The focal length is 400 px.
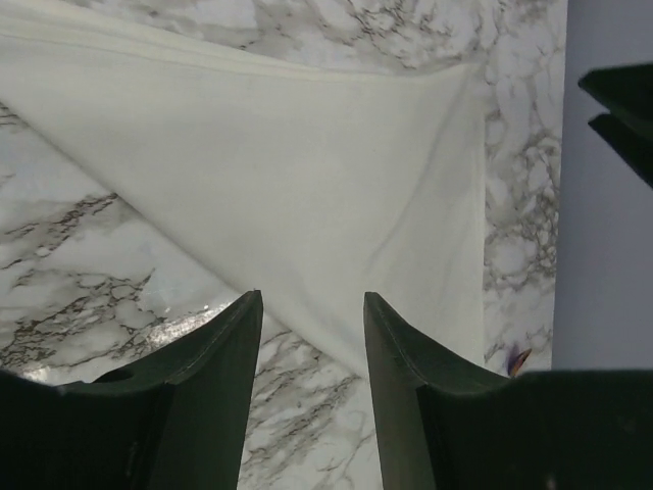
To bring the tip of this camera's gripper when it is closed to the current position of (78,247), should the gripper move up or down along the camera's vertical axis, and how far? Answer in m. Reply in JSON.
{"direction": "up", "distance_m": 0.020}

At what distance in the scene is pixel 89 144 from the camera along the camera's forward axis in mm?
229

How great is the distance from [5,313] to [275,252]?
170mm

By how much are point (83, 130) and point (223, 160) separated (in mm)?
86

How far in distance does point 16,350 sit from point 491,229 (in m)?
0.478

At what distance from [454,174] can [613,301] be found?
1.246ft

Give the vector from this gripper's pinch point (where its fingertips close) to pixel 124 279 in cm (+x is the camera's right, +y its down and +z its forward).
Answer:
(-12.3, 0.0, 10.2)

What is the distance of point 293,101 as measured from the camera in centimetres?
30.6

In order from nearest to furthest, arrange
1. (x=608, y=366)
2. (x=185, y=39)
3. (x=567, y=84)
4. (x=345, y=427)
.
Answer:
(x=185, y=39) → (x=345, y=427) → (x=567, y=84) → (x=608, y=366)

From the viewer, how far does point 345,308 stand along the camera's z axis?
0.367 meters

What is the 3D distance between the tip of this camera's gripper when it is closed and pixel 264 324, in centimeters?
18.0

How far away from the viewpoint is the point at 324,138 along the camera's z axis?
0.328 m

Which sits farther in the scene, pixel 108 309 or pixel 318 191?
pixel 318 191

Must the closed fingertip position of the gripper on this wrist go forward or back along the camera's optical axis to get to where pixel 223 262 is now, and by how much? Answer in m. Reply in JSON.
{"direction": "forward", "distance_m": 0.140}

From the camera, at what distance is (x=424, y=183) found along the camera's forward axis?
409 mm

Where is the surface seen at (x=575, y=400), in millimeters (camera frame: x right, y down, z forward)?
(20, 12, 31)

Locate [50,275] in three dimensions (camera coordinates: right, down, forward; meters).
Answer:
(-0.160, 0.014, 0.226)

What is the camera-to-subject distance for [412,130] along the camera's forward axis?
15.31 inches

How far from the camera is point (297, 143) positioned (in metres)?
0.313

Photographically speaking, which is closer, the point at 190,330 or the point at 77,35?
the point at 77,35

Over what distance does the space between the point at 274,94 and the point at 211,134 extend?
0.059 metres

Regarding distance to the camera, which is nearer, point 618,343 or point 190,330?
point 190,330

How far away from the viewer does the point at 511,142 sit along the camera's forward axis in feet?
1.652

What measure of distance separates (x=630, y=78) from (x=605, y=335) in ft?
1.579

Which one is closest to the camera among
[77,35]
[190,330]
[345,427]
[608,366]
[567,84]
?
[77,35]

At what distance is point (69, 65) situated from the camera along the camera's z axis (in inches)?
8.61

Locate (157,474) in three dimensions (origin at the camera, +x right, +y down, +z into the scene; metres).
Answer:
(-0.028, 0.036, 0.064)
